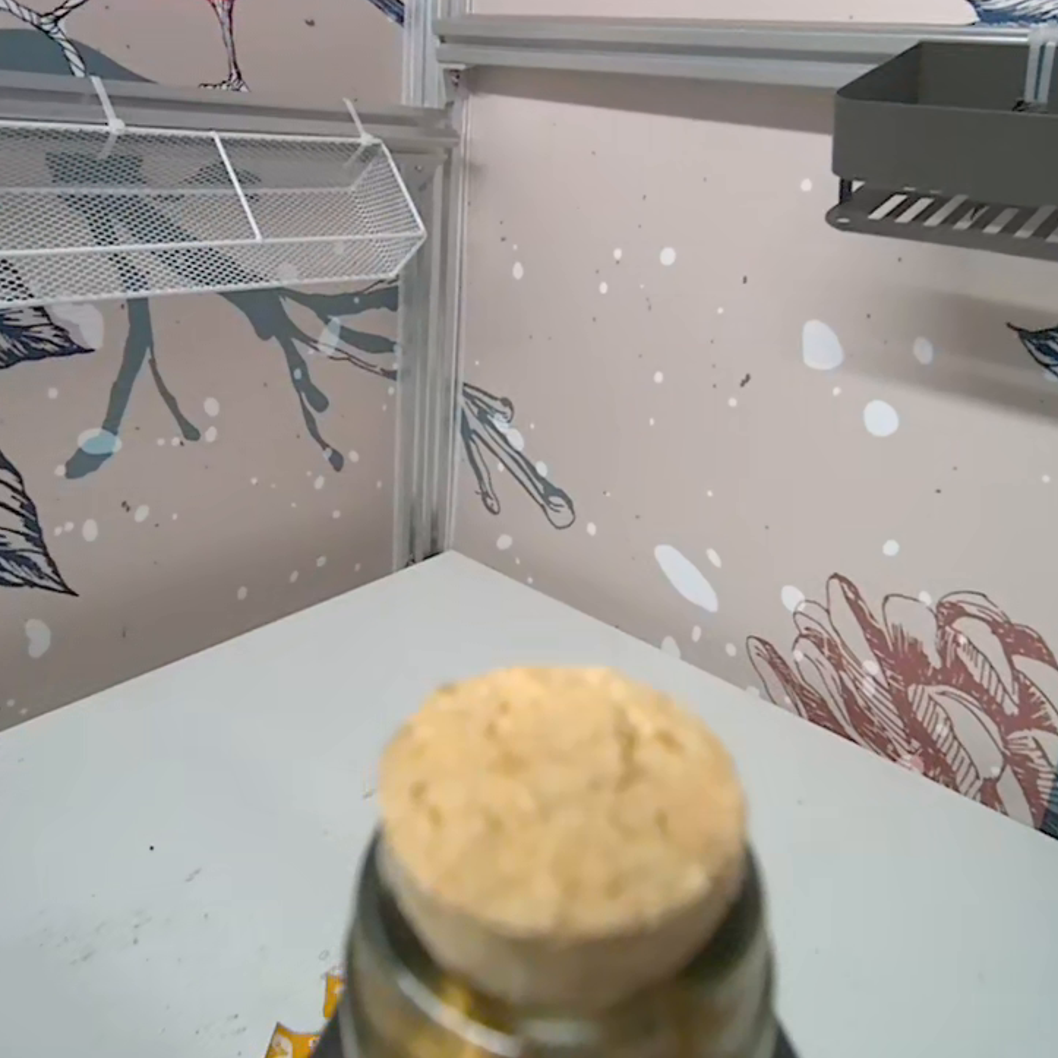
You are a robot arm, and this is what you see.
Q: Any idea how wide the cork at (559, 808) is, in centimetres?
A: around 2.2 centimetres
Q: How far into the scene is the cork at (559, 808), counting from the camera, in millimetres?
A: around 60 millimetres
